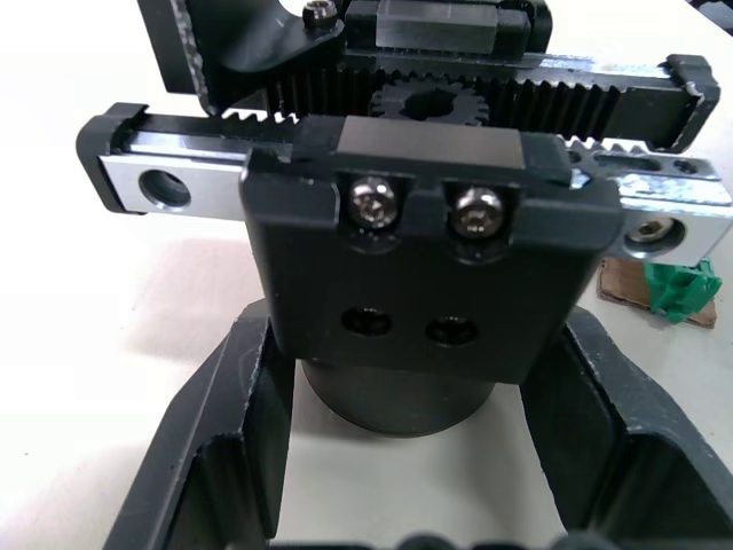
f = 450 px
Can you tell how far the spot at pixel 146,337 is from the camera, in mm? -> It's 109 mm away.
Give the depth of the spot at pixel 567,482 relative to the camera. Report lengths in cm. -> The spot at pixel 567,482 sits about 7 cm away.
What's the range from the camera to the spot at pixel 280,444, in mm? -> I'd estimate 72 mm.
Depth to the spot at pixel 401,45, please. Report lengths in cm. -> The camera is 7 cm from the spot at pixel 401,45.
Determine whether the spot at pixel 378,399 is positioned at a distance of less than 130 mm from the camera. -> Yes
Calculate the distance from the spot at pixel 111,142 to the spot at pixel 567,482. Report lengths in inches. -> About 3 in apart.
